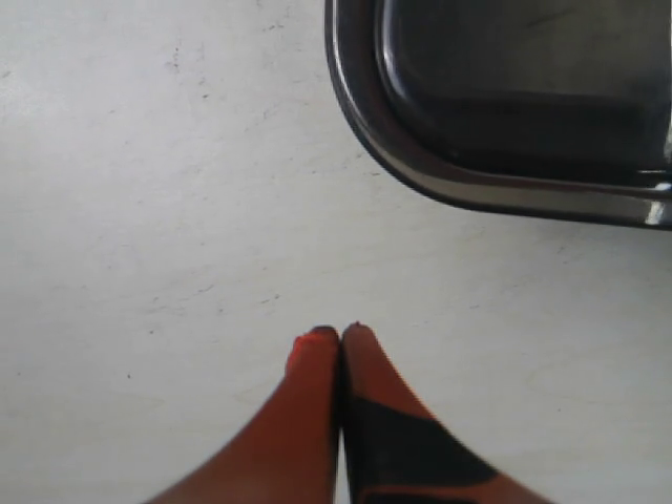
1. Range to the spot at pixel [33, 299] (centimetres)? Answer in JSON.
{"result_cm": 22.8}
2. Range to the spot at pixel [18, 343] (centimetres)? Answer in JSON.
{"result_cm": 23.7}
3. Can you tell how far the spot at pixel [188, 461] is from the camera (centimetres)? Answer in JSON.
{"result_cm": 25.7}
